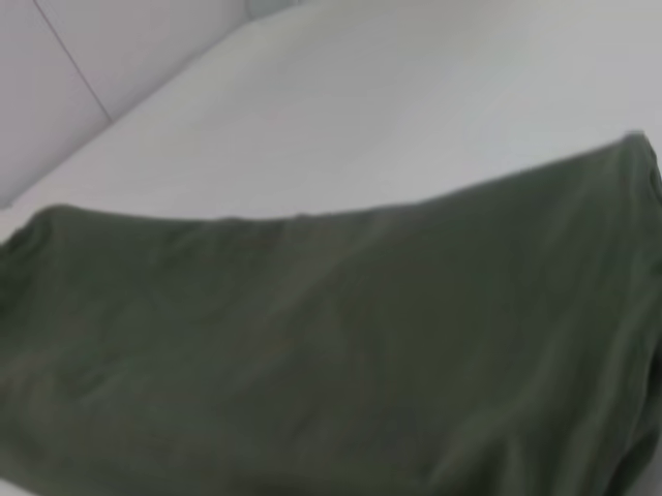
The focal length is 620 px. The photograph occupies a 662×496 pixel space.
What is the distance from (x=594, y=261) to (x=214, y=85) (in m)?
0.730

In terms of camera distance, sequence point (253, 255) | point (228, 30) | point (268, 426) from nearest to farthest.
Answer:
point (268, 426) → point (253, 255) → point (228, 30)

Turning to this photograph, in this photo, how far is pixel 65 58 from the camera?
928 millimetres

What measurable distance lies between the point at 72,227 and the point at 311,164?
23.2cm

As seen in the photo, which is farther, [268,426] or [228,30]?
[228,30]

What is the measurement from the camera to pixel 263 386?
0.302m

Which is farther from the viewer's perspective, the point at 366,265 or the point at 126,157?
the point at 126,157

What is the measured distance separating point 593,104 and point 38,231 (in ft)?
1.576

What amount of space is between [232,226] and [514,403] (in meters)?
0.296

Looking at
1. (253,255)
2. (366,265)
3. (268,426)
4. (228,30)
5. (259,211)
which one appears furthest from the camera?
(228,30)

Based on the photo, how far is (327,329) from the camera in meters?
0.318

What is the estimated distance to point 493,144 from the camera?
414mm

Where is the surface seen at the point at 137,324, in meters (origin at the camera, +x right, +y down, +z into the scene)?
(-0.130, 0.049, 0.409)

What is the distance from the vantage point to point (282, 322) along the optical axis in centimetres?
34.0

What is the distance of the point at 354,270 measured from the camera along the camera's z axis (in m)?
0.352

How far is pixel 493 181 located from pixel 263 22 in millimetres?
901

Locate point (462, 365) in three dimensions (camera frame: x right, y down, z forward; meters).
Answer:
(0.052, 0.048, 0.262)

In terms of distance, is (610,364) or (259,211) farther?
(259,211)

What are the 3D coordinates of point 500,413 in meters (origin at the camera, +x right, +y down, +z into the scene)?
(0.060, 0.060, 0.230)

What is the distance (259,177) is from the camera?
0.543 metres

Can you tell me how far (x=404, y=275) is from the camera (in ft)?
1.073

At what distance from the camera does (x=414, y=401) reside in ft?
0.842

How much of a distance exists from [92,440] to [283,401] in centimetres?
11.1
